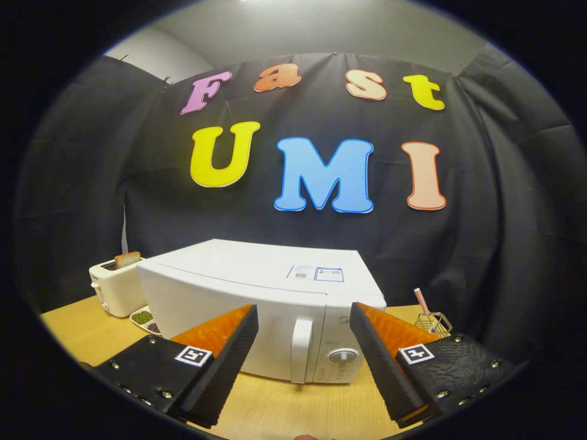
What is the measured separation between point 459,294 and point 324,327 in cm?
61.3

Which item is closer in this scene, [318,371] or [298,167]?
[318,371]

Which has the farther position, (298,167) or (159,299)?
(298,167)

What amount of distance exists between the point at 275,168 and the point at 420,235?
571mm

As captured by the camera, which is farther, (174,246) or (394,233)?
(174,246)

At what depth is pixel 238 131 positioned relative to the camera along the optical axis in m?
0.723

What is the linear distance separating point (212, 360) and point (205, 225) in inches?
28.84

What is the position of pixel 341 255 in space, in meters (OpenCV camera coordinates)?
(0.096, 0.083, 0.390)

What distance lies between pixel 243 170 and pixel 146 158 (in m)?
0.614

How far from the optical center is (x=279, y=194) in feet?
2.245

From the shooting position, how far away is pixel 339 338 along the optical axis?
19.9 centimetres

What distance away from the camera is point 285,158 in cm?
67.4

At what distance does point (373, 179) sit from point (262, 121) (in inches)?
19.83

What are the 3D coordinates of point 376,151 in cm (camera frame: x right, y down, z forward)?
(28.3, -27.6, 61.7)

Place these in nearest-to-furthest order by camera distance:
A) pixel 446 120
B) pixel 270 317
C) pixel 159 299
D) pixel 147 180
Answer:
1. pixel 270 317
2. pixel 159 299
3. pixel 446 120
4. pixel 147 180

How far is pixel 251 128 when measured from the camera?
71.3cm

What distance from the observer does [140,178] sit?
0.788m

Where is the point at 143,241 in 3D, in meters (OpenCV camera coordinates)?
(-0.742, 0.108, 0.782)

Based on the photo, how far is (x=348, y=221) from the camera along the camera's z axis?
634 millimetres

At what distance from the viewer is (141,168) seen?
78.9cm

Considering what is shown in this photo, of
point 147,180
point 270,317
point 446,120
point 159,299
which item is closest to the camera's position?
point 270,317

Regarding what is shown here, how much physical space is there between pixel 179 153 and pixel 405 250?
102.5 cm

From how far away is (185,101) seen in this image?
2.598 ft
